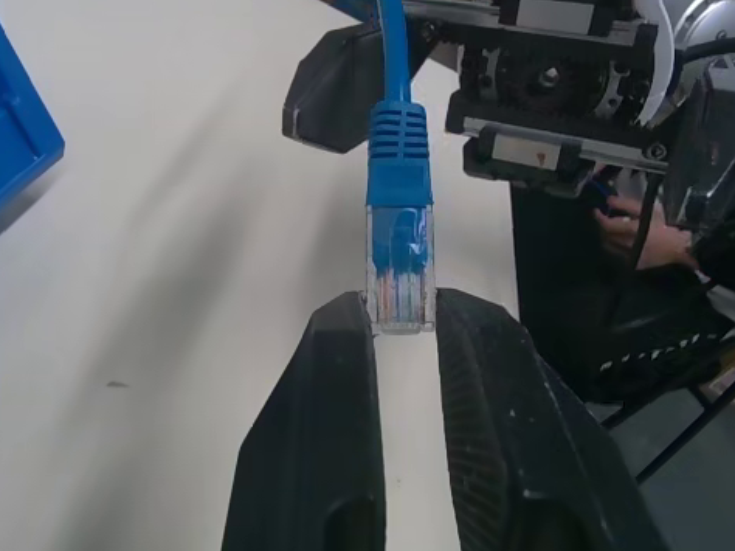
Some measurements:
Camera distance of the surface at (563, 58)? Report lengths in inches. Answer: 6.9
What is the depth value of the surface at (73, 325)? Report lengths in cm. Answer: 22.4
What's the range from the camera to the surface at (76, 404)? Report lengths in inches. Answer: 7.9
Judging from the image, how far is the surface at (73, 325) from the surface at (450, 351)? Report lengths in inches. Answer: 7.2
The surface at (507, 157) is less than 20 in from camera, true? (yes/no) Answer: yes
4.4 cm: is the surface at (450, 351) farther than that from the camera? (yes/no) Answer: yes
